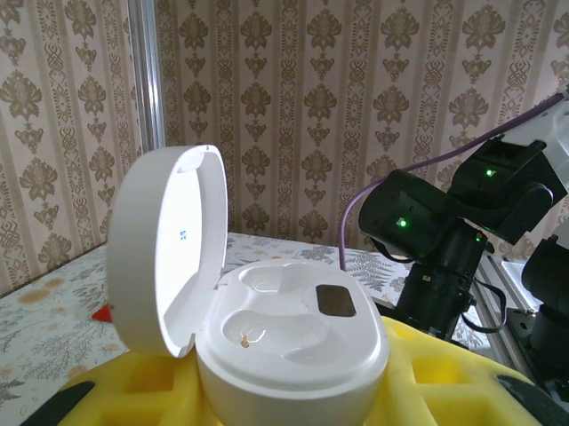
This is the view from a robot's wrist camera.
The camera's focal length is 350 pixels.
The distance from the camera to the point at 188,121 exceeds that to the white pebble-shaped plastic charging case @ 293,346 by 740 mm.
